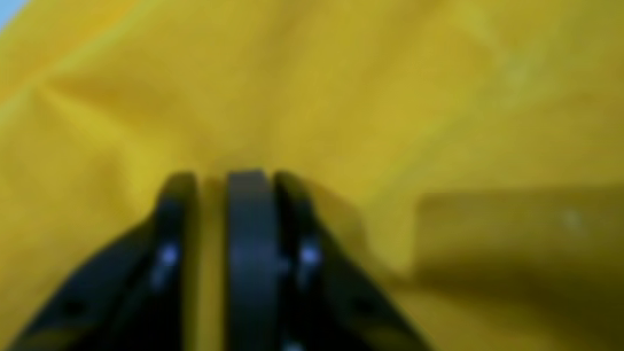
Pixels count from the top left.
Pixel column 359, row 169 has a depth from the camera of 5.2 inches.
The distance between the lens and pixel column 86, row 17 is 5.1 inches.
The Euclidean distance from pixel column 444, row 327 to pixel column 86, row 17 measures 3.7 inches.
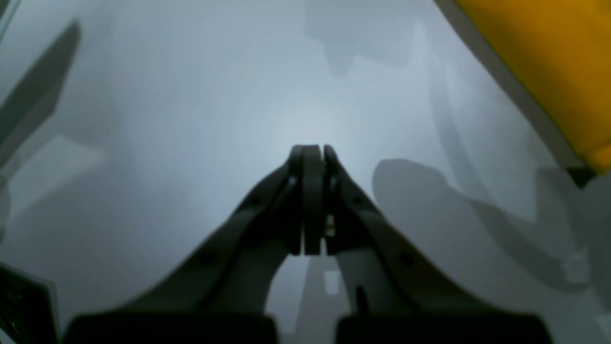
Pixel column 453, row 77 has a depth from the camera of 5.8 inches.
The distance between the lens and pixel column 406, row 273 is 2.4 inches.
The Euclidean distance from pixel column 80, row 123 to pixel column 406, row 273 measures 14.9 inches.
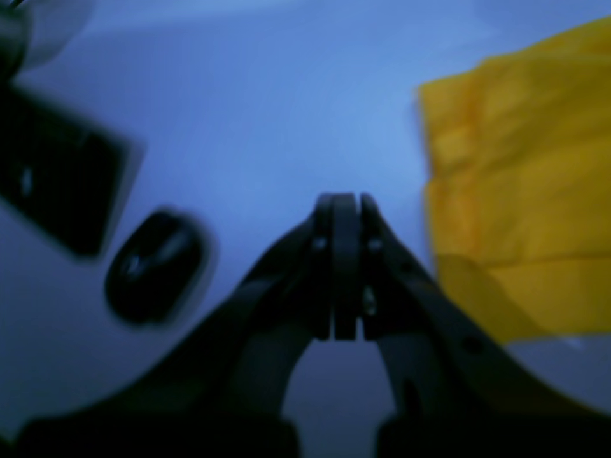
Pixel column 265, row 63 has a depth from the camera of 10.3 inches.
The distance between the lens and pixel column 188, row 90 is 11.8 inches.
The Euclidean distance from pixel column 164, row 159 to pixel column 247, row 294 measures 10.6 inches.
